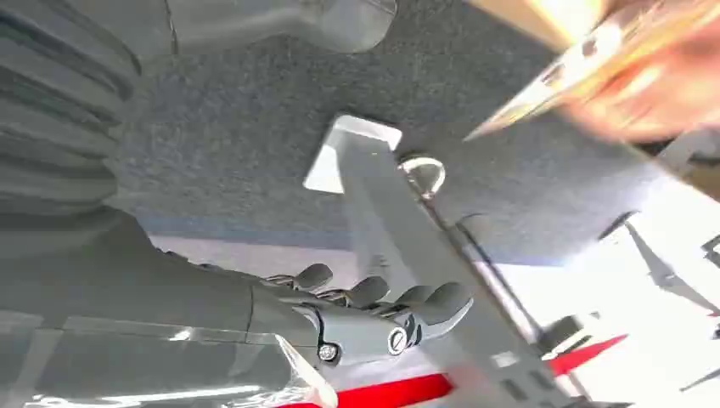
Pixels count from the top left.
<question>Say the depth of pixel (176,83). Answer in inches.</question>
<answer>About 37.8 in.</answer>
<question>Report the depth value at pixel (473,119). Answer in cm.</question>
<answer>Approximately 148.7 cm.</answer>
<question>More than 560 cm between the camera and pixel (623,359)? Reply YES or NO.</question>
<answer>NO</answer>
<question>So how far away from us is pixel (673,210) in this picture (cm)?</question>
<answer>Roughly 333.0 cm.</answer>
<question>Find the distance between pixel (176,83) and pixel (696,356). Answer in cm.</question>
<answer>Roughly 470.8 cm.</answer>
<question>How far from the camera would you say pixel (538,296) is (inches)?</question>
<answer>The camera is 137.1 in from pixel (538,296).</answer>
